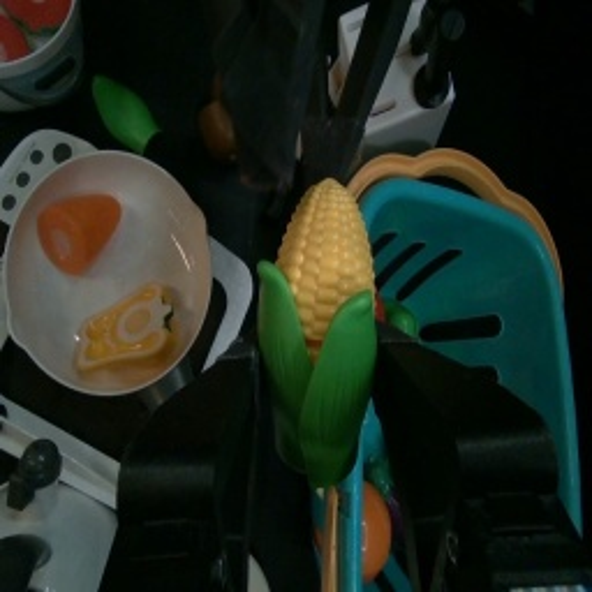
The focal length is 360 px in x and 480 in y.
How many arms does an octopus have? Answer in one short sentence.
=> An octopus has eight arms.
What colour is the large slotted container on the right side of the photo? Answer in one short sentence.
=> The container is teal.
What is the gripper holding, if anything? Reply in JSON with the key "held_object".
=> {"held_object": "toy corn cob"}
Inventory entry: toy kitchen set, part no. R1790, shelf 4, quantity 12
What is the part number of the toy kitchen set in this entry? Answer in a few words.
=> Part no. R1790
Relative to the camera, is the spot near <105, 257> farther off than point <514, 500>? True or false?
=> true
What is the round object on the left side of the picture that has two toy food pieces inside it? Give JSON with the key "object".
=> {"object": "pan"}
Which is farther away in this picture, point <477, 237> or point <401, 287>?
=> Between point <477, 237> and point <401, 287>, the more distant from the lens is point <401, 287>.
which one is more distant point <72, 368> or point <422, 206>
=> Checking point <72, 368> against point <422, 206>, the farther from the camera turns out to be point <422, 206>.
